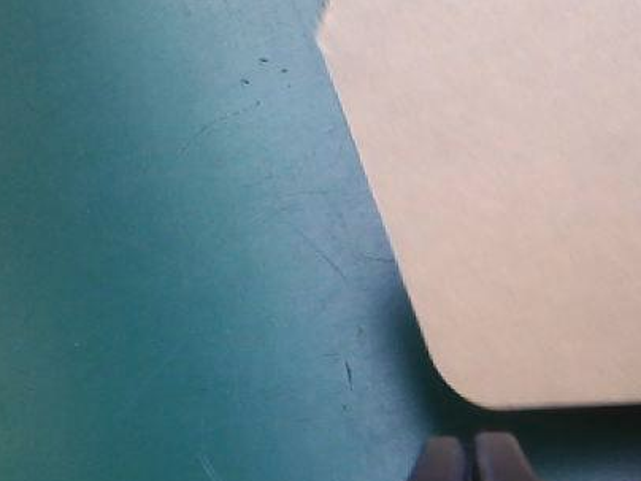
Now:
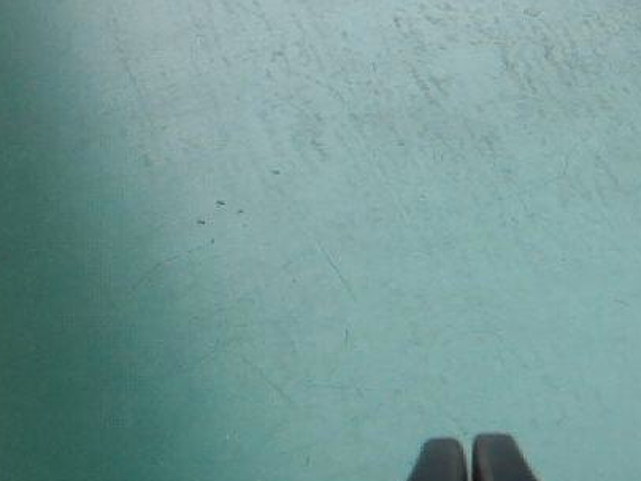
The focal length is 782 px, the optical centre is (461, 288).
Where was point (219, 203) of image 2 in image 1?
[262, 61]
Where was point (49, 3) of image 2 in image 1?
out of view
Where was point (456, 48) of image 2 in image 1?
out of view
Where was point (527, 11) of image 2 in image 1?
out of view
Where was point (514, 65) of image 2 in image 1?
out of view
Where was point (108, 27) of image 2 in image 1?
out of view
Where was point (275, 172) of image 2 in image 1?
[318, 26]
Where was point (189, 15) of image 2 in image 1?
out of view
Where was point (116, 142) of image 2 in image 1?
out of view
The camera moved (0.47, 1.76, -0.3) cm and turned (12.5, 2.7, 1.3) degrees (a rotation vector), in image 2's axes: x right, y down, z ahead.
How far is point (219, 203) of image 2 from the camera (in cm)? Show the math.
In image 1: (262, 61)
Lens distortion: small
Corrected for the turn = (262, 61) rotated by (-12.5, -2.7, -1.3) degrees = (227, 241)
Shift in y = 241 − 203 = 38 px
Pixels from centre = 241 − 288 = -47 px
Depth = (focal length × move down − pixels from centre × move ahead) / shift = (782 × 1.76 − (-47) × (-0.3)) / 38 = (1376.32 − 14.1) / 38 = 1362.22 / 38 = 35.8 cm
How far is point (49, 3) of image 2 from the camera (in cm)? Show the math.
In image 1: out of view, so can't triangulate
Depth ≈ 44.1 cm
